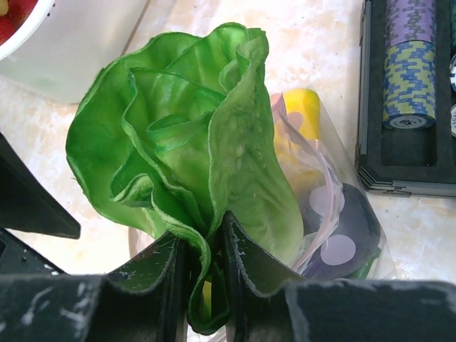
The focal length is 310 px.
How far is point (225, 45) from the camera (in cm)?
14.6
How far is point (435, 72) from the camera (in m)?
0.257
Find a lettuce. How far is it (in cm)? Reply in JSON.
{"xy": [199, 142], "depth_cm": 12.2}
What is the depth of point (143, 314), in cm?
4.9
